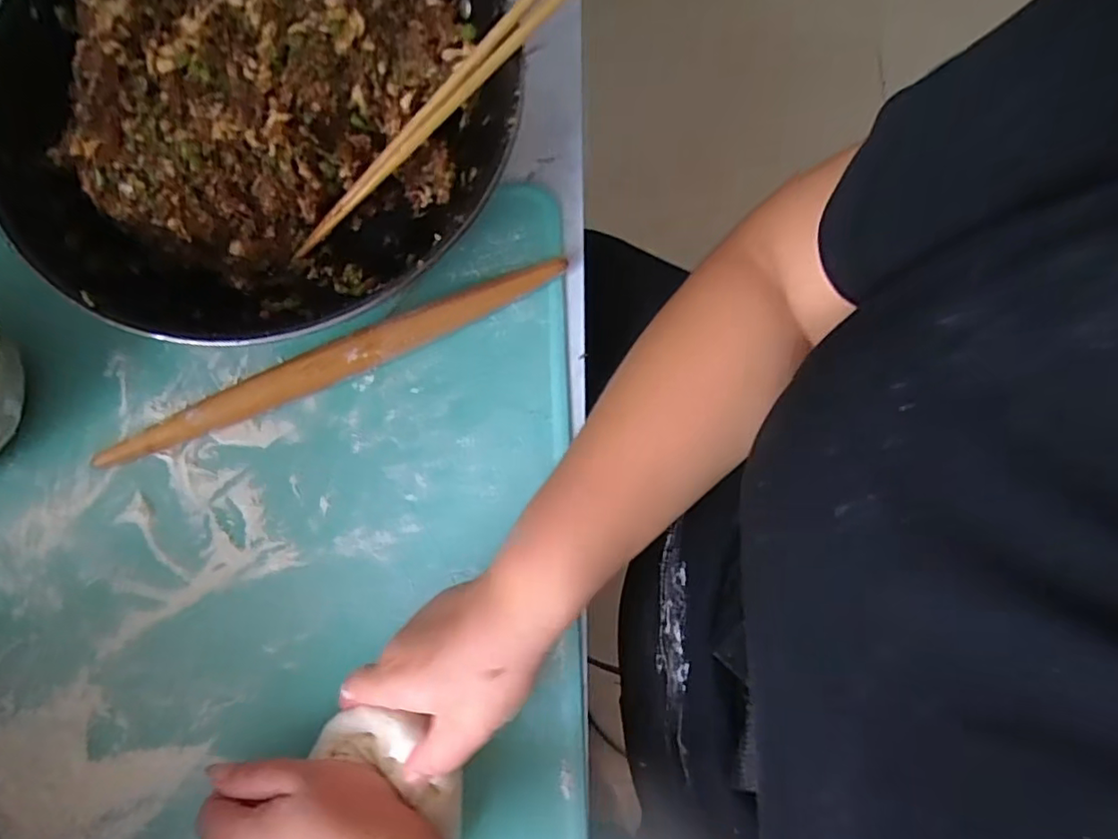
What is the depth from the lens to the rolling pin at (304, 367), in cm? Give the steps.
Edges: (94, 466), (567, 261)
True span across the line of sight: about 33.9 cm
Span in pixels = sqrt((567 - 94)^2 + (466 - 261)^2) = 516 px
Focal length: about 600 px
Distance from the camera = focal length * true span / span in pixels = 600 * 33.9 / 516 = 39.4 cm
